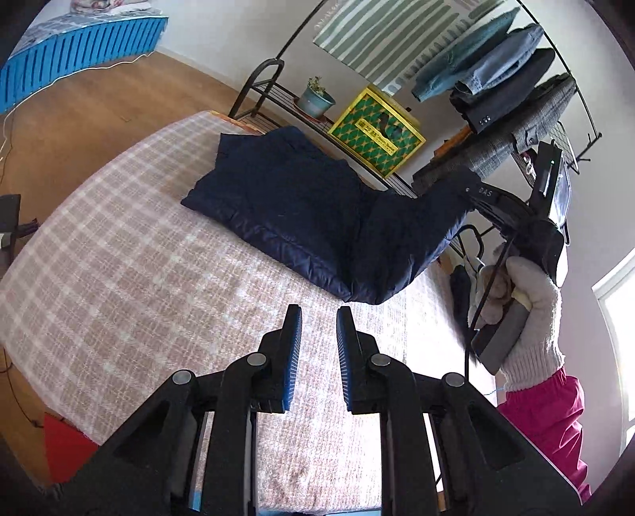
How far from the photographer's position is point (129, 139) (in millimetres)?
647

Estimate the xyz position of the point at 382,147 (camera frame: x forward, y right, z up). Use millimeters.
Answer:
(957, 285, 453)

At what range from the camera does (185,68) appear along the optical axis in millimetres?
1123

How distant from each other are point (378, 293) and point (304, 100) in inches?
37.23

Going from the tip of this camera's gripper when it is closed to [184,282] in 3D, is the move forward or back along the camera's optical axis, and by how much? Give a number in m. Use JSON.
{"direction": "forward", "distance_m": 0.137}

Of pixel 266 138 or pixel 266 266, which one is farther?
pixel 266 138

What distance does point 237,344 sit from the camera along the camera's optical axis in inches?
10.28

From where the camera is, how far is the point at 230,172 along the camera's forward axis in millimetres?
368

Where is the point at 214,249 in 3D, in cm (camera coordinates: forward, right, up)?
(31.8, -14.1, 0.5)

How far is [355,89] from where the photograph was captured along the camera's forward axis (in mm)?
1155

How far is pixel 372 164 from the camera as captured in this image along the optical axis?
1022 millimetres

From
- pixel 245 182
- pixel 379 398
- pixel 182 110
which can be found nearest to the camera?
pixel 379 398

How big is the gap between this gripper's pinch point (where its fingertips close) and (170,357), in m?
0.189

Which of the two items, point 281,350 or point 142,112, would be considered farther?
point 142,112

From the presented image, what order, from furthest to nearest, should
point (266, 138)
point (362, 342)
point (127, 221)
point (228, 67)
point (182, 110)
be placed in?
point (228, 67)
point (182, 110)
point (266, 138)
point (127, 221)
point (362, 342)

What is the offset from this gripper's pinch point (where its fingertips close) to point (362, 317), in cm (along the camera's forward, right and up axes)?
(26.1, 7.7, -7.4)

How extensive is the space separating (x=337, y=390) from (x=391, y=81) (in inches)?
42.73

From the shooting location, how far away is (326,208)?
0.450 meters

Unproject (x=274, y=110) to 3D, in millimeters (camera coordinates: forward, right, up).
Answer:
(1317, -261, 876)

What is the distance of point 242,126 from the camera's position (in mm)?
552

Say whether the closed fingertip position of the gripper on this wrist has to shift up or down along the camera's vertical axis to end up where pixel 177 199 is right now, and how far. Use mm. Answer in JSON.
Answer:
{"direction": "up", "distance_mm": 115}

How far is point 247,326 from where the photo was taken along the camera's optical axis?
282mm

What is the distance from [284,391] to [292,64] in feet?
5.076

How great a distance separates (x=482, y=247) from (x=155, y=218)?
1511mm

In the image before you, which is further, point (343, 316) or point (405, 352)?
point (405, 352)

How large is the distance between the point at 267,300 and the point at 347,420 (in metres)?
0.198

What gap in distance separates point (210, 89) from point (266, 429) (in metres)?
1.601
